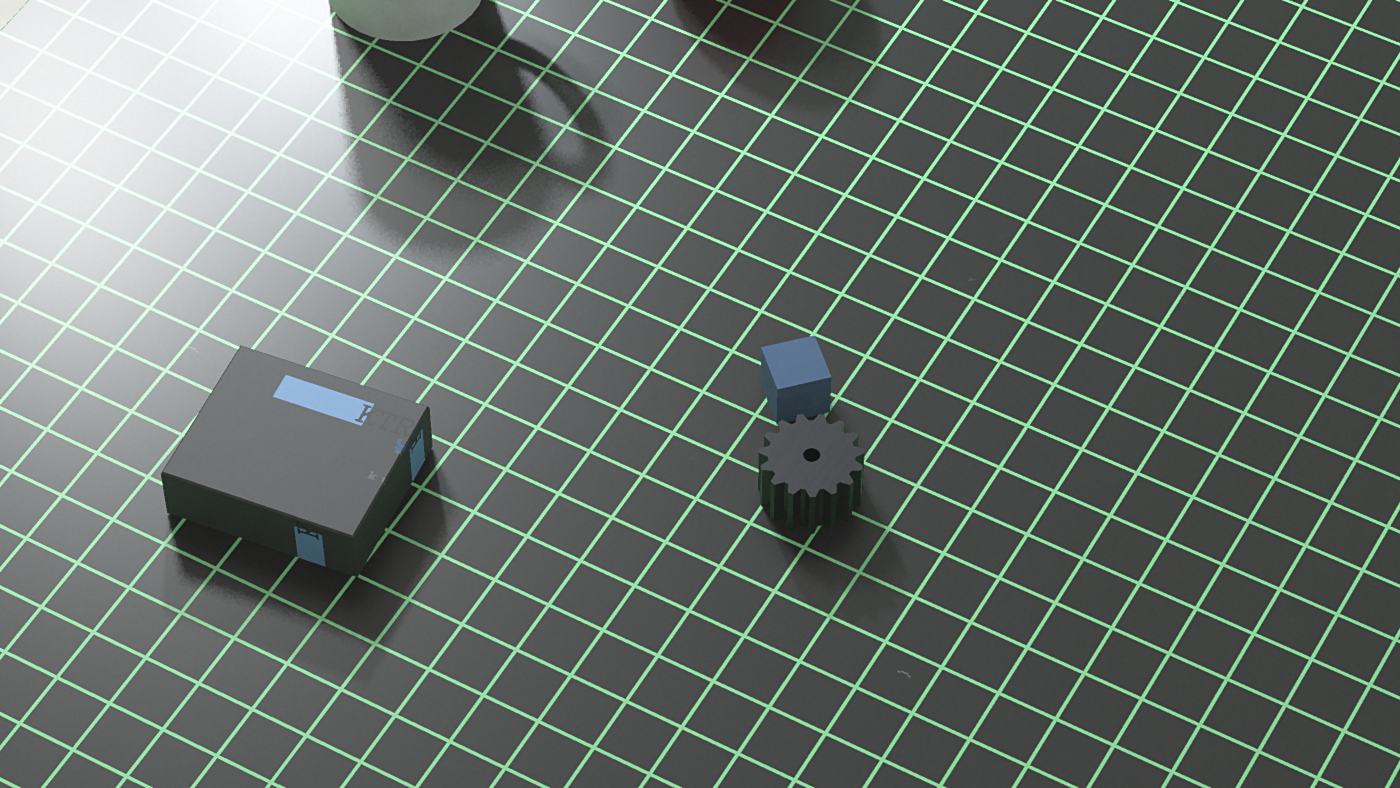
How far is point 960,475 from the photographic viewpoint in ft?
5.365

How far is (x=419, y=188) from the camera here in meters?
1.730

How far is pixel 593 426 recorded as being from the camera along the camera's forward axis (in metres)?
1.650

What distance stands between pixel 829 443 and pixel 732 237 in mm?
134

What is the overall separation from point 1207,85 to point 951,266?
152 millimetres

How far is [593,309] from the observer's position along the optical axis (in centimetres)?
168.9

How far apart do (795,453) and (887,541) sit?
0.050 meters

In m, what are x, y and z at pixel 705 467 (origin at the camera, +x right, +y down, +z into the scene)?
(0.002, 0.029, 1.638)

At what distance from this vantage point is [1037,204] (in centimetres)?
172.5

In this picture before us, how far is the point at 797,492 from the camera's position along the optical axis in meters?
1.601

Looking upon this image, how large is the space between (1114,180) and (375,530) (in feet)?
1.164

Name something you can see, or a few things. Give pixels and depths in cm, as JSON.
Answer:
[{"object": "gear", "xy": [811, 473], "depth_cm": 160.6}, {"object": "cube", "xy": [795, 379], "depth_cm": 163.7}]

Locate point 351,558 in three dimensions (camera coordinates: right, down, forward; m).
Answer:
(-0.134, 0.063, 1.594)

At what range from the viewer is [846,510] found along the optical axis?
1616 millimetres

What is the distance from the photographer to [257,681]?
1.573 meters
